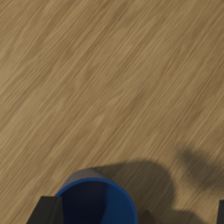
Are the camera and point (x=84, y=185) less than 90 cm apart? Return a boolean.
Answer: True
Range to point (x=38, y=49)?
Answer: I'd say 35.3 cm.
what depth is point (x=82, y=24) at
Answer: Approximately 35.8 cm.
Does the cup at (x=96, y=209) lie beyond 16 cm of the camera? Return a boolean.
Answer: True
